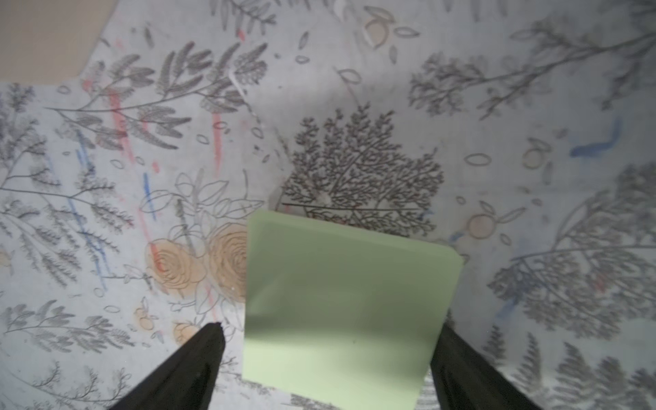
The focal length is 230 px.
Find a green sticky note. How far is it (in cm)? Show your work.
Pixel: (338, 323)
Edge pixels: (246, 297), (437, 336)
Size in the image = √((437 − 246)² + (336 − 297)²) = 195 px
True size ≈ 7.5 cm
Distance from the camera = focal length × true size / size in the image = 230 × 7.5 / 195 = 8.8 cm
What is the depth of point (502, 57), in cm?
7.1
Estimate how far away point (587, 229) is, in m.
0.078
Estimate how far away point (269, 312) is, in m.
0.093
